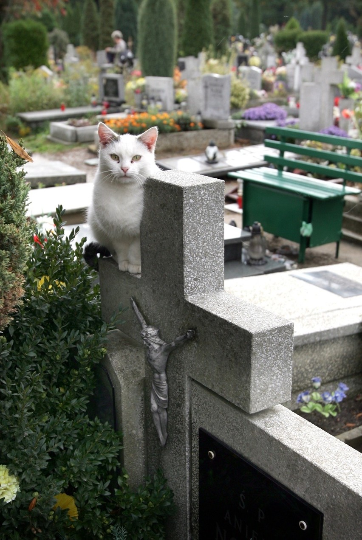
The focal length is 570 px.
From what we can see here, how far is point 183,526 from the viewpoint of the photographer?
8.28 feet

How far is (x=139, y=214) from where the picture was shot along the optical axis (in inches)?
96.2

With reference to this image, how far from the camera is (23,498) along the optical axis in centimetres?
217

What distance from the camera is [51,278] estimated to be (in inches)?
100

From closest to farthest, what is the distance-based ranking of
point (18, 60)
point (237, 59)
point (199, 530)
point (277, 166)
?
point (199, 530) < point (277, 166) < point (18, 60) < point (237, 59)

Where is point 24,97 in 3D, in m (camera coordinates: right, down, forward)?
(-4.28, -4.74, 15.56)

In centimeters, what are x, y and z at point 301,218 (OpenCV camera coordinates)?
(138, -59, 652)

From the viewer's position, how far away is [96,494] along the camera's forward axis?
238cm

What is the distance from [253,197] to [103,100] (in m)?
10.7

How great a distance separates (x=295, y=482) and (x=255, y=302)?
6.76ft

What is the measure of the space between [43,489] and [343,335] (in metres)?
2.14

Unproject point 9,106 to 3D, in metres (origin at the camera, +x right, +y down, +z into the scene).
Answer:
(-4.74, -4.52, 15.70)

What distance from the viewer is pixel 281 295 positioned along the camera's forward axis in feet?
13.2

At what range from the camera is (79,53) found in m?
27.7

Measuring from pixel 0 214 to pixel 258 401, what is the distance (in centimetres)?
113

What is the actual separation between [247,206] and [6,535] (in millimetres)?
5538

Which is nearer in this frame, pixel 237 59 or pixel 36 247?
pixel 36 247

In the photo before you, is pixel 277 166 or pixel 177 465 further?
pixel 277 166

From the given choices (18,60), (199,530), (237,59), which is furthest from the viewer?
(237,59)

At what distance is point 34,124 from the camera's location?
1488 centimetres

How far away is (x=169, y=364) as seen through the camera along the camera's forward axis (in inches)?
94.5

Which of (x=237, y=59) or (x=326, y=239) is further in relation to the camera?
(x=237, y=59)

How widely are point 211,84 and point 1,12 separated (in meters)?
11.4
